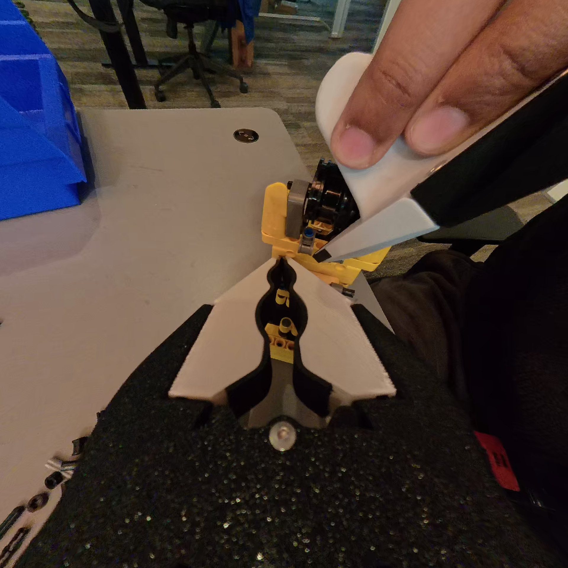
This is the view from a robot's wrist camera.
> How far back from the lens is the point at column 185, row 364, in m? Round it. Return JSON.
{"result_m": 0.07}
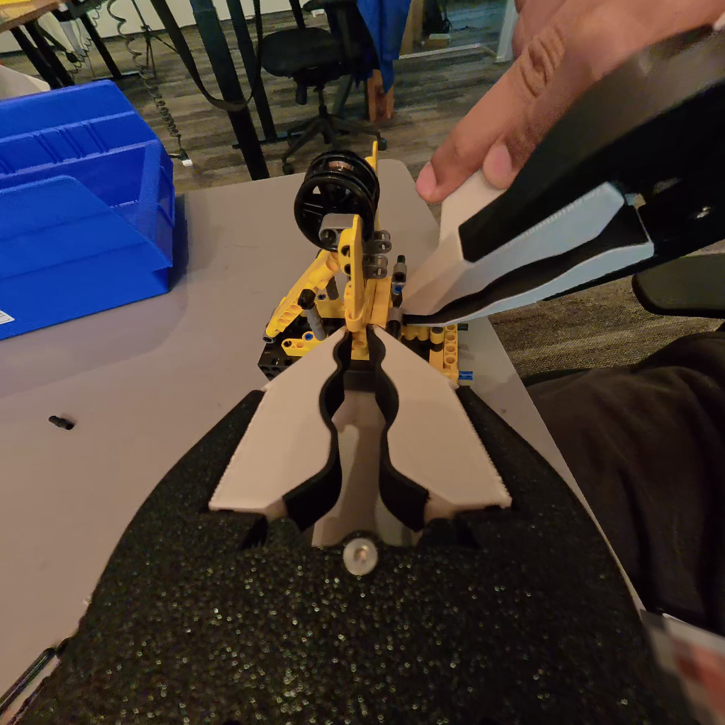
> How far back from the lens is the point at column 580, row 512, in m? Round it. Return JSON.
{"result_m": 0.06}
